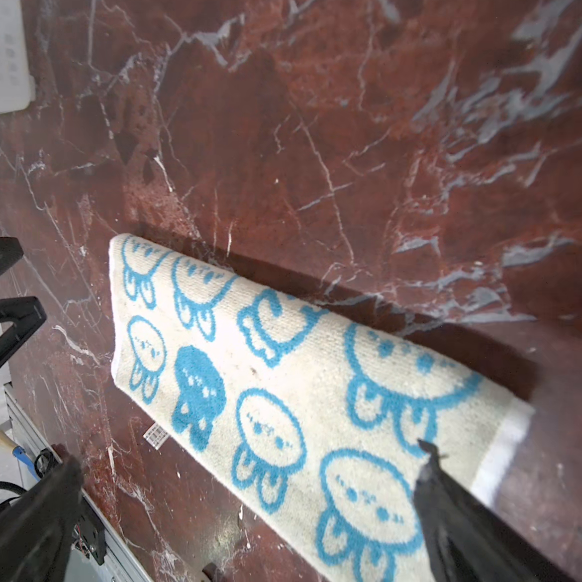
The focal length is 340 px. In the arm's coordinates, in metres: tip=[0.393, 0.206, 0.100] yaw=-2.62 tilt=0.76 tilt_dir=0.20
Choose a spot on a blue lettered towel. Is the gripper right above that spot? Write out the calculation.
Blue lettered towel: at (296, 398)
Spot straight below the gripper: (351, 375)
Gap right in the picture ≈ -0.029 m
Gap up in the picture ≈ -0.025 m
Picture right, in the arm's axes = (cos(yaw), sin(yaw)) = (cos(-2.62), sin(-2.62)) = (-0.867, -0.498)
Picture up, in the arm's axes = (-sin(yaw), cos(yaw)) = (0.498, -0.867)
Move = gap right · picture right + gap up · picture up = -0.029 · (-0.867, -0.498) + (-0.025) · (0.498, -0.867) = (0.013, 0.036) m
Target = tip + move = (0.393, 0.206) + (0.013, 0.036) = (0.406, 0.242) m
Length of the move = √(0.013² + 0.036²) = 0.038 m
Lined up (within 0.02 m)? 0.038 ≥ 0.02, so no
